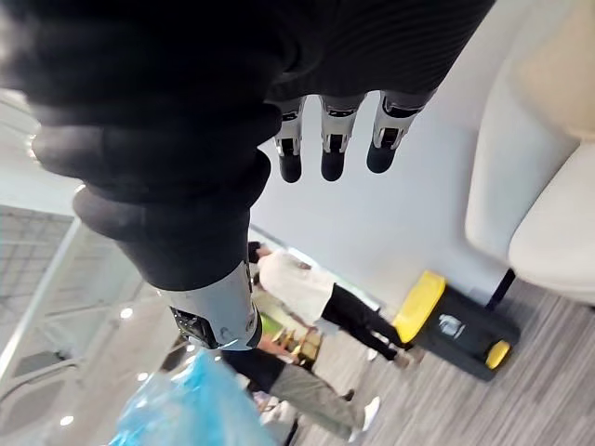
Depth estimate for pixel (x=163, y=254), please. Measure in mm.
89 mm.
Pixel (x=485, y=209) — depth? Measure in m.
0.999 m.
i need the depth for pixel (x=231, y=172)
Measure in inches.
2.8 in.
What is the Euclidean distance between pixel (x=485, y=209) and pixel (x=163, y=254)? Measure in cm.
117.3 cm.
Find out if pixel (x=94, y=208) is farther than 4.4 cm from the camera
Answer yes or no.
Yes.
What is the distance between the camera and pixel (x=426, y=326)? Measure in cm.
127.4 cm.
